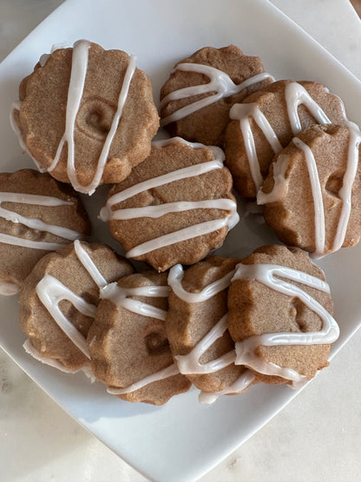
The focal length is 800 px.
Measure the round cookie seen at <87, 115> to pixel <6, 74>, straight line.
2.1 inches
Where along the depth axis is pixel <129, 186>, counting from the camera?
13.8 inches
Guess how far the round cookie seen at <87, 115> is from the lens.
13.2 inches
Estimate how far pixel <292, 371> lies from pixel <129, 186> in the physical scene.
4.2 inches
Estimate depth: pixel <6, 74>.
14.2 inches
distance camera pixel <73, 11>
14.5 inches
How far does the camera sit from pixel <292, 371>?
13.4 inches
